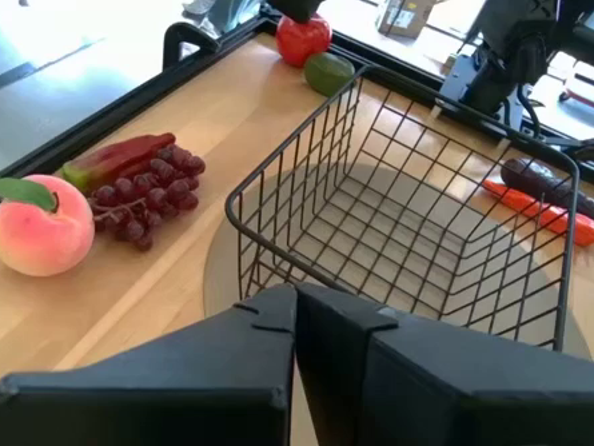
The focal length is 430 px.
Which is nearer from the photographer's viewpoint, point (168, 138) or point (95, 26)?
point (168, 138)

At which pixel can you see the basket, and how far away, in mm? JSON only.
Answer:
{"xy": [407, 216], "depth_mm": 517}

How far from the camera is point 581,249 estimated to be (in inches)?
22.08

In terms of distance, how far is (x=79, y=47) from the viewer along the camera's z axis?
2120 mm

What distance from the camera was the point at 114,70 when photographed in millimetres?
2063

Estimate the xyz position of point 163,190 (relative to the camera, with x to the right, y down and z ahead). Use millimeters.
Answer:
(-121, -29, 379)

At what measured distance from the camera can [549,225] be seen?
56.4 centimetres

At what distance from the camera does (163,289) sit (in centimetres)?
36.4

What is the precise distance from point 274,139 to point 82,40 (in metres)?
2.145

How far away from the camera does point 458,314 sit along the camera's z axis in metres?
0.433

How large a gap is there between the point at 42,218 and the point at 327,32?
1.758 feet

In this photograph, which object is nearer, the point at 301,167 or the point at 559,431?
the point at 559,431

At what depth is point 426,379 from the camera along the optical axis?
0.168ft

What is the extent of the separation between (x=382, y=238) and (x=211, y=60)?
14.72 inches

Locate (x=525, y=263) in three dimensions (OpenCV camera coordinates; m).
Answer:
(0.251, 0.046, 0.506)

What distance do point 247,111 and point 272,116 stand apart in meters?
0.035

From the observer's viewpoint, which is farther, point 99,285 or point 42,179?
point 99,285

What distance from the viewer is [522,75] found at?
2.048 ft
